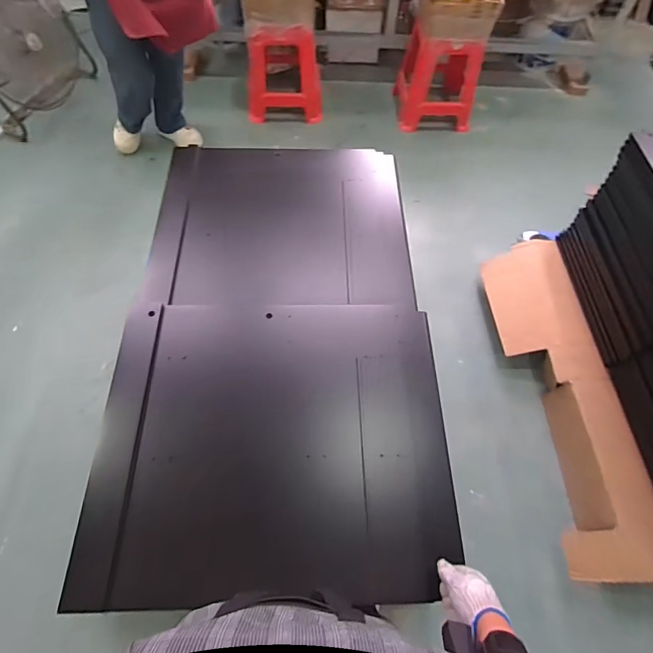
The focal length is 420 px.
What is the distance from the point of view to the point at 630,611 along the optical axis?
1.286m

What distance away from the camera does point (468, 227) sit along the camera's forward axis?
75.23 inches

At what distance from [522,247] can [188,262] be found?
1385 mm

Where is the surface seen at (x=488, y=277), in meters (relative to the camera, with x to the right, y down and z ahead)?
(0.675, -0.206, 1.765)

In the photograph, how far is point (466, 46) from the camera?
2.081 meters

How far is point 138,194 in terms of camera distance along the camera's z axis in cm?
217.8

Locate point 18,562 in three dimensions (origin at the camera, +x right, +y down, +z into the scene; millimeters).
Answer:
(-1064, 816, 1467)

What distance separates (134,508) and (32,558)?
1.102 metres

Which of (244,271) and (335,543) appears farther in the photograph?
(244,271)

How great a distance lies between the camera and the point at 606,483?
131.8cm

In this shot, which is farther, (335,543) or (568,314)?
(568,314)

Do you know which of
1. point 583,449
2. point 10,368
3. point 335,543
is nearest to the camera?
point 335,543

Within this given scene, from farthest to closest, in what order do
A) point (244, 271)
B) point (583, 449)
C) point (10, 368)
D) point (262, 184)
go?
point (10, 368) > point (583, 449) > point (262, 184) > point (244, 271)

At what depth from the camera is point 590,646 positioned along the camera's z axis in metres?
1.236

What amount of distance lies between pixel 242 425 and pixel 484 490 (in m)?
1.030

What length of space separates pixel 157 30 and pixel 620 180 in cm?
166.0

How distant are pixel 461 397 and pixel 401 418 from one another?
88.5cm

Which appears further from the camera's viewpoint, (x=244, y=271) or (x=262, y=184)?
(x=262, y=184)

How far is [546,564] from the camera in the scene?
1.349m

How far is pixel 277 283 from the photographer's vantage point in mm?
1083

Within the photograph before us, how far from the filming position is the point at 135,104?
6.415 feet

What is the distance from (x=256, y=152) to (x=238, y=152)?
0.057m

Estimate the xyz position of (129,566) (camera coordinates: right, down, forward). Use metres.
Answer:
(-0.339, 0.411, 0.727)
